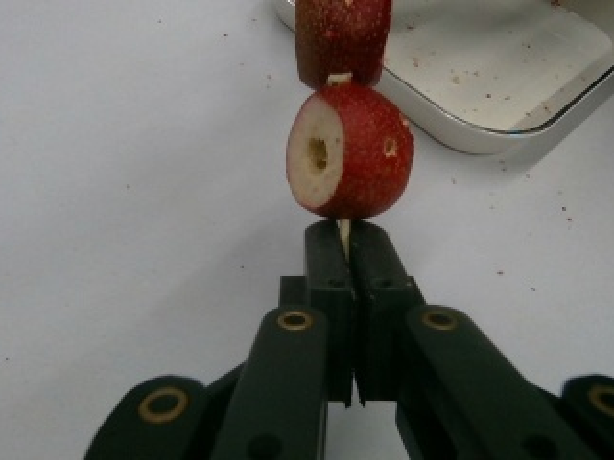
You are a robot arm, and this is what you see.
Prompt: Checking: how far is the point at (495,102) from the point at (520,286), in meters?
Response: 0.087

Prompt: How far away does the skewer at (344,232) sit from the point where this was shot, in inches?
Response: 3.6

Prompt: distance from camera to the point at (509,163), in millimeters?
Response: 166

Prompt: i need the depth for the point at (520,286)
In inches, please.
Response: 5.4

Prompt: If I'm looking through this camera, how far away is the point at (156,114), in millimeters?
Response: 162

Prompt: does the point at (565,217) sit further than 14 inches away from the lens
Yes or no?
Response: No.

